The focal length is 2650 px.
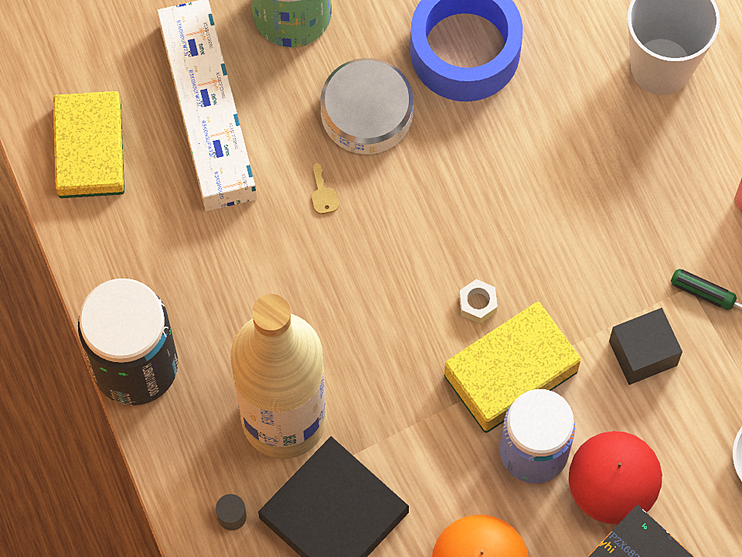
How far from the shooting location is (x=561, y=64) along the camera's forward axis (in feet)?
8.11

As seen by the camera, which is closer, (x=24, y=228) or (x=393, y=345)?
(x=393, y=345)

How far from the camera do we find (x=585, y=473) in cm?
227.5

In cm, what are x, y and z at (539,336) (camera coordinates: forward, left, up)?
(234.2, -14.9, -5.1)

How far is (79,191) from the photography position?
7.918ft

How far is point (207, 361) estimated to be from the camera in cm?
237.8

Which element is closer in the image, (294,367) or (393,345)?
(294,367)

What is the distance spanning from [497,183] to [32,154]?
1.405 ft

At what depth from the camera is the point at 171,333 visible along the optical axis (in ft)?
7.57

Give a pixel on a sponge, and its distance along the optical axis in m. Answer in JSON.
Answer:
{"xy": [88, 145], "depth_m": 2.417}

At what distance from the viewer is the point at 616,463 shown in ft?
7.44

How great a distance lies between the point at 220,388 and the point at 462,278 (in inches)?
9.47

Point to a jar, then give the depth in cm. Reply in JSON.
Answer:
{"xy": [537, 436], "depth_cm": 224.9}

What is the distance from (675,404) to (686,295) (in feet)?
0.34

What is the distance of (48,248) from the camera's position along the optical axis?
241.2cm

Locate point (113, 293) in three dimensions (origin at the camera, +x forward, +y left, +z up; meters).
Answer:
(2.252, 0.219, -0.013)

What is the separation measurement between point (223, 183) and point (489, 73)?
10.32 inches

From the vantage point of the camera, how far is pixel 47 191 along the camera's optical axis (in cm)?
243.0

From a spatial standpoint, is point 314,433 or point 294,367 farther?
point 314,433
